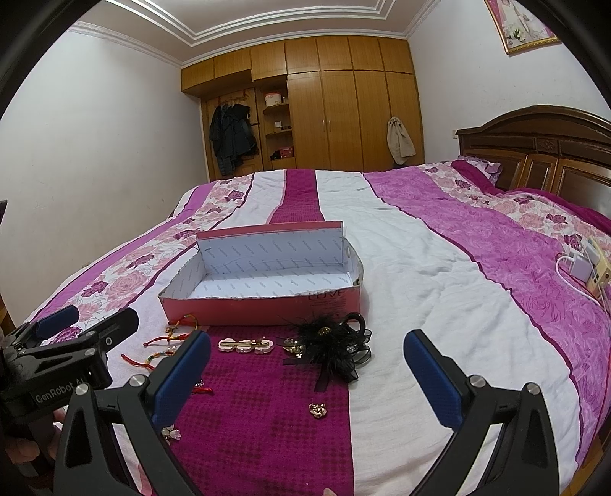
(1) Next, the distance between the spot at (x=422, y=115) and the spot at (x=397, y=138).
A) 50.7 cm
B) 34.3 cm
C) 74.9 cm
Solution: A
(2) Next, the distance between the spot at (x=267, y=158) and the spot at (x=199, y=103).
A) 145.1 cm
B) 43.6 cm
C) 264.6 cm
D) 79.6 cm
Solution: A
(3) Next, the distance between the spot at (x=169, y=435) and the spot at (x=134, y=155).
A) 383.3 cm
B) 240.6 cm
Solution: B
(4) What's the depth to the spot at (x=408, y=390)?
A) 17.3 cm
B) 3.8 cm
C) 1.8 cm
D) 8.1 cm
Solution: A
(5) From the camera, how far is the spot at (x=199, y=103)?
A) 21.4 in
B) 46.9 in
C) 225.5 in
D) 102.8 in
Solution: D
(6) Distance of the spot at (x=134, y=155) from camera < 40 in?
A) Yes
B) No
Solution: B
